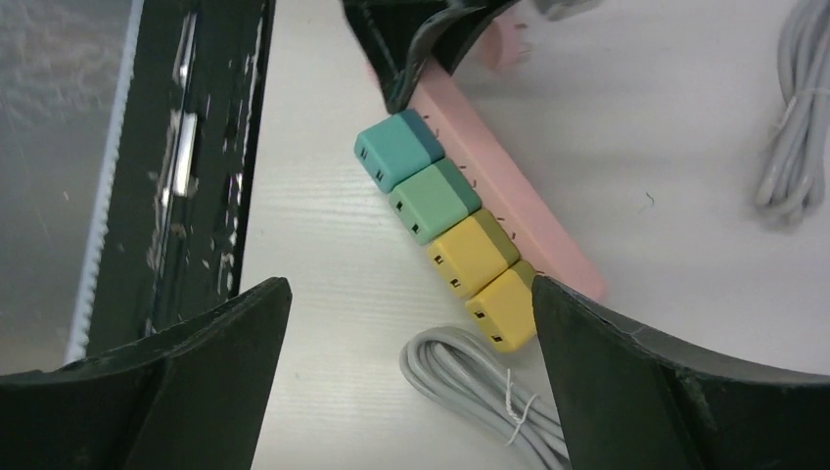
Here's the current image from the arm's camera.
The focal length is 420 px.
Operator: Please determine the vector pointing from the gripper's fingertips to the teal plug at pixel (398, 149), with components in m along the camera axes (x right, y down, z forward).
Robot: -0.007, -0.073, 0.123
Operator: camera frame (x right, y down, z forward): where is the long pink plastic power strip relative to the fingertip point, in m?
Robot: 0.084, -0.008, 0.109
